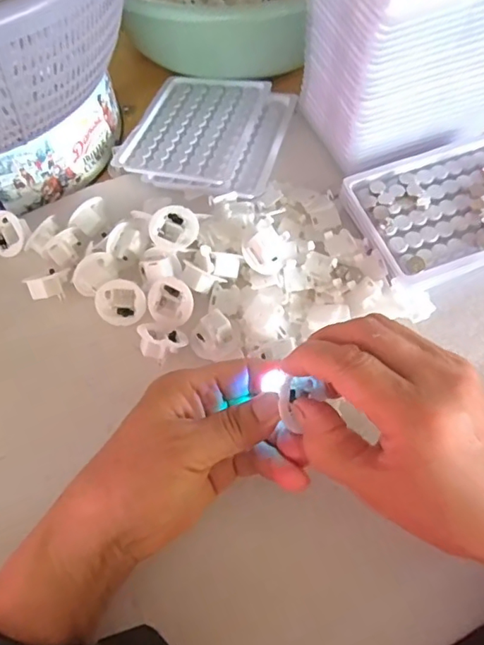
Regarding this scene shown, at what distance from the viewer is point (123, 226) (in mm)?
351

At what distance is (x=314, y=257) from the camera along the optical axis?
35.2 cm

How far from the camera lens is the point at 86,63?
31.8 centimetres

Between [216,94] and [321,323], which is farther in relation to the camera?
[216,94]

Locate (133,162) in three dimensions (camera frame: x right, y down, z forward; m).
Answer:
(-0.085, -0.125, 0.401)

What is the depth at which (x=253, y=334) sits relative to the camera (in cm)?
33.0

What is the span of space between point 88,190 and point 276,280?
17.3cm

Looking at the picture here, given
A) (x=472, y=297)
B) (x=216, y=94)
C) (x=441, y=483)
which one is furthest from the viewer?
(x=216, y=94)

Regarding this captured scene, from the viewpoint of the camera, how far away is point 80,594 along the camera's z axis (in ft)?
0.76

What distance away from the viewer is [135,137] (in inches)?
16.53

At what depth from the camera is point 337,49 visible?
33.9cm

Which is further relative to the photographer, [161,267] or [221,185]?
[221,185]

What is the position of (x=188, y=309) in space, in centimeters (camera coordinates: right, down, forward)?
(-3.5, -0.8, 33.1)

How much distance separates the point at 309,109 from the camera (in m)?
0.42

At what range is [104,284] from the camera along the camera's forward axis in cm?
33.8

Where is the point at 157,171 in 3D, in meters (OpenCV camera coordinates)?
(-0.065, -0.116, 0.394)

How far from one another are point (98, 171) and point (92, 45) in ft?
0.39

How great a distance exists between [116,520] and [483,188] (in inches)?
12.47

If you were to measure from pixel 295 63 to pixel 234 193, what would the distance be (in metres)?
0.13

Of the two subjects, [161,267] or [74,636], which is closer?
[74,636]

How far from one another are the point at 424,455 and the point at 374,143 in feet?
0.81

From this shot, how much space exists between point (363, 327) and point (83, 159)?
0.918ft

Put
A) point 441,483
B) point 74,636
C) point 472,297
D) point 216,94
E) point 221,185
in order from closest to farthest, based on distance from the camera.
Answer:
1. point 441,483
2. point 74,636
3. point 472,297
4. point 221,185
5. point 216,94
